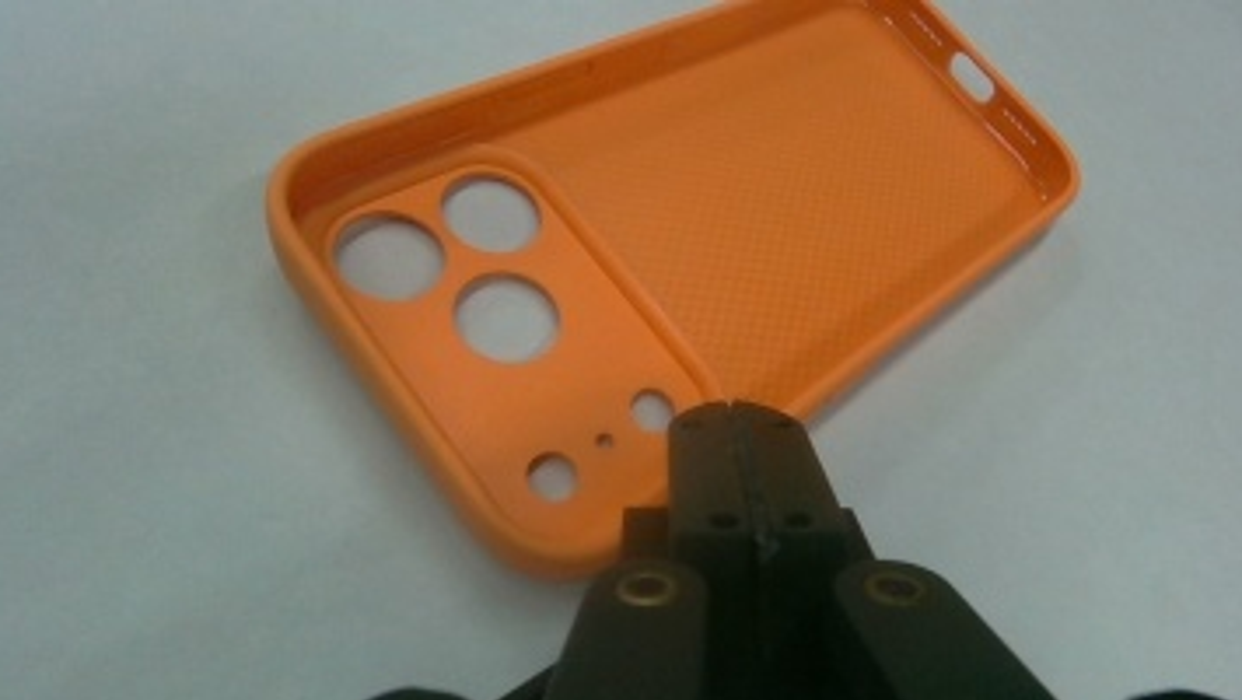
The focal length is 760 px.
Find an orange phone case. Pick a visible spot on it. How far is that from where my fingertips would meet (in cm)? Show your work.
Where the fingertips would meet: at (720, 470), depth: about 11.4 cm
Orange phone case: at (785, 166), depth: about 15.3 cm
Forward = object depth - fingertip depth = 15.3 - 11.4 = 3.9 cm
Right of the fingertips: about 1.7 cm
Down from the fingertips: about -5.9 cm
Straight-line distance = sqrt(forward^2 + right^2 + down^2) = sqrt(3.9^2 + 1.7^2 + (-5.9)^2) = 7.3 cm
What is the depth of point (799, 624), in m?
0.071
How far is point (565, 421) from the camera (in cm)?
10.5
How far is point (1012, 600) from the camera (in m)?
0.137
